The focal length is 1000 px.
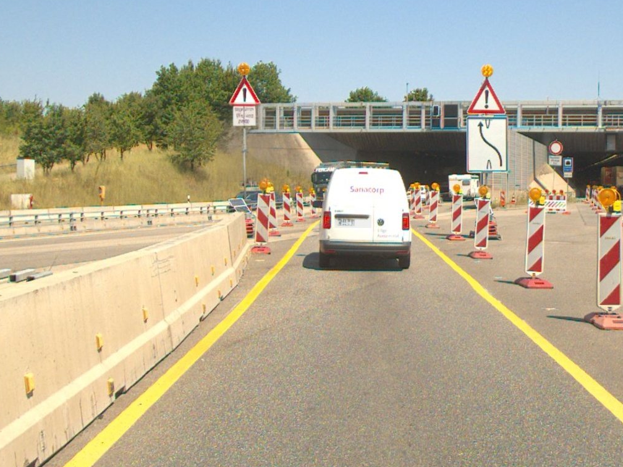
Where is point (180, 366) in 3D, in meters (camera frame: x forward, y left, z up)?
(8.75, 1.11, -1.08)

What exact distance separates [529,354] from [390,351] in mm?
1345

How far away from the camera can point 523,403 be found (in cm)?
730

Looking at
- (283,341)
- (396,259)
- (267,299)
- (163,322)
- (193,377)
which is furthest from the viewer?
(396,259)

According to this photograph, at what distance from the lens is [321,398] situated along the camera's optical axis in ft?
24.4

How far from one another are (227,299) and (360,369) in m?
5.42

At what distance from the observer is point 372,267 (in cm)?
1911

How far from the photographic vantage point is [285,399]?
7.37m

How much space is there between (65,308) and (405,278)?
442 inches

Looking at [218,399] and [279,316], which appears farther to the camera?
[279,316]

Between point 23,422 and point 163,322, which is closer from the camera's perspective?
point 23,422

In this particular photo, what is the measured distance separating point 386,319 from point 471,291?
3526mm

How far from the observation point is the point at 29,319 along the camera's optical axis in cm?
571

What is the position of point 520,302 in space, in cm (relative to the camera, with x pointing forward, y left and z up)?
(1368, -289, -91)

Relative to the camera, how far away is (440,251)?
23.7 m

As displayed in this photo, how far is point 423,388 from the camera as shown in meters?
7.78

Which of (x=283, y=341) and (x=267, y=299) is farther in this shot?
(x=267, y=299)

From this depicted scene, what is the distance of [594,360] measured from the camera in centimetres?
910

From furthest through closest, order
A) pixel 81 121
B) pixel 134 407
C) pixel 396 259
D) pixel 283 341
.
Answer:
pixel 81 121, pixel 396 259, pixel 283 341, pixel 134 407

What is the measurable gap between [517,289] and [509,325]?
450 centimetres

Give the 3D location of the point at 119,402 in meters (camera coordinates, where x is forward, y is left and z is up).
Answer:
(7.24, 1.35, -1.13)

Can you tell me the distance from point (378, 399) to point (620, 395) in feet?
6.06

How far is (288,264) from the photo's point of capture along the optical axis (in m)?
19.8
